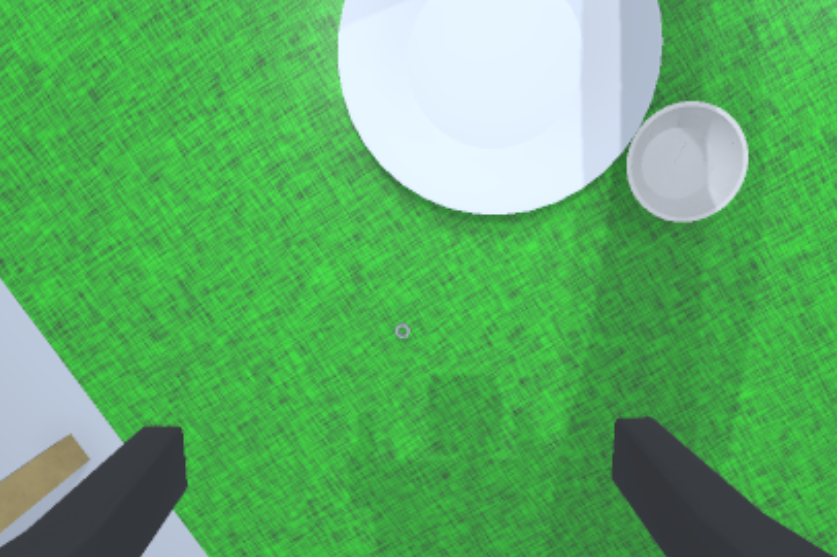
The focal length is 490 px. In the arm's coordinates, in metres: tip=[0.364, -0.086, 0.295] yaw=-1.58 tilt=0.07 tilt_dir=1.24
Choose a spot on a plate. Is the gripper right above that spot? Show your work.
Plate: pixel (499, 44)
Spot straight below the gripper: (422, 257)
Gap right in the image ≈ 0.051 m
Gap up in the image ≈ 0.142 m
Image right, in the arm's axes = (cos(yaw), sin(yaw)) = (cos(-1.58), sin(-1.58)) = (-0.009, -1.000)
Image up, in the arm's axes = (-sin(yaw), cos(yaw)) = (1.000, -0.009)
Move = gap right · image right + gap up · image up = 0.051 · (-0.009, -1.000) + 0.142 · (1.000, -0.009) = (0.142, -0.052) m
New position = tip + move = (0.364, -0.086) + (0.142, -0.052) = (0.506, -0.138) m
Length of the move = √(0.142² + (-0.052)²) = 0.151 m
Lined up (within 0.02 m)? 0.151 ≥ 0.02, so no
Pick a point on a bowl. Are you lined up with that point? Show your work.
Bowl: pixel (687, 161)
Spot straight below the gripper: (422, 257)
Gap right in the image ≈ 0.177 m
Gap up in the image ≈ 0.066 m
Image right, in the arm's axes = (cos(yaw), sin(yaw)) = (cos(-1.58), sin(-1.58)) = (-0.009, -1.000)
Image up, in the arm's axes = (-sin(yaw), cos(yaw)) = (1.000, -0.009)
Move = gap right · image right + gap up · image up = 0.177 · (-0.009, -1.000) + 0.066 · (1.000, -0.009) = (0.064, -0.178) m
New position = tip + move = (0.364, -0.086) + (0.064, -0.178) = (0.428, -0.264) m
Length of the move = √(0.064² + (-0.178)²) = 0.189 m
Lined up (within 0.02 m)? 0.189 ≥ 0.02, so no
